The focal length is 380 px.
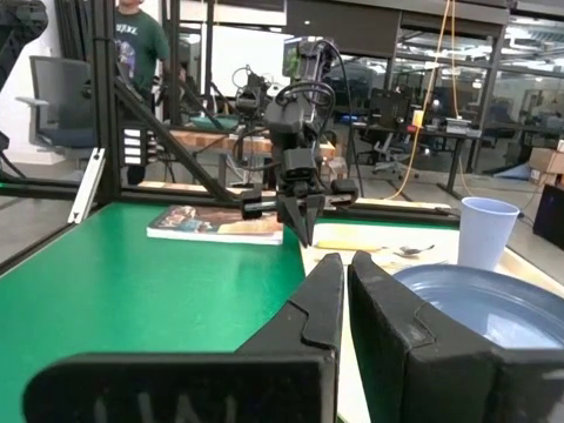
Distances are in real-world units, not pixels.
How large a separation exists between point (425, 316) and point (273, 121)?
539 mm

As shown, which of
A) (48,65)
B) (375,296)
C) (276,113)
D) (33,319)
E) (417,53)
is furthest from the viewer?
(417,53)

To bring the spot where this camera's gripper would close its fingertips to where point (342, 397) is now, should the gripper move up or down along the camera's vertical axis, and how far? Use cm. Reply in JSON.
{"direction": "down", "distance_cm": 14.0}

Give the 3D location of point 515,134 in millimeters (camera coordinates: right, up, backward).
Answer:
(2986, 986, -4594)

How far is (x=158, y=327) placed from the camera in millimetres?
404

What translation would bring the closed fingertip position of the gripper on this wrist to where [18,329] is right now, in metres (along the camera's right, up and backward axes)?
(-0.274, -0.097, -0.284)

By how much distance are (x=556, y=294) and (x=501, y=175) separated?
5164mm

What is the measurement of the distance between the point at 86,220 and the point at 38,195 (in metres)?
0.180

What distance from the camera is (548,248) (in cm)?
291.3

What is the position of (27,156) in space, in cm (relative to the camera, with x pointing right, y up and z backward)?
(-225.6, 48.8, -358.7)

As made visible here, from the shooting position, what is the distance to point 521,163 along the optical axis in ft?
15.428

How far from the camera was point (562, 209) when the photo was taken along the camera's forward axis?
3010 millimetres

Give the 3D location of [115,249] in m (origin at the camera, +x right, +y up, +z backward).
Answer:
(-0.237, -0.055, -0.571)

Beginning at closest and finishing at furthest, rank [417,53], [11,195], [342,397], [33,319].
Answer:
[342,397]
[33,319]
[11,195]
[417,53]

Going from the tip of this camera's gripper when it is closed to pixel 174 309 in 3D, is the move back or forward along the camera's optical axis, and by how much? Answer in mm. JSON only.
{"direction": "forward", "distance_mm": 327}

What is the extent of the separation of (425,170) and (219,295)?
4.710 m

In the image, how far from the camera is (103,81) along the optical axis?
701 mm

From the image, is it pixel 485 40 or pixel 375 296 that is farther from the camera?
pixel 485 40

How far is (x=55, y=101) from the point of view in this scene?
323.6cm

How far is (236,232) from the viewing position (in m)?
0.641

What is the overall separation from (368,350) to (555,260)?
3.370 m

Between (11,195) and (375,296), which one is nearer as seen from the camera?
(375,296)

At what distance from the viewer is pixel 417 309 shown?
70 millimetres

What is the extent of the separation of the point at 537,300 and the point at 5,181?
3.084 ft

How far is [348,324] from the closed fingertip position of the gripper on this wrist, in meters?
0.307

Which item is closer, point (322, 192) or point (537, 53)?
point (322, 192)

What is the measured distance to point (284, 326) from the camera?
0.066m
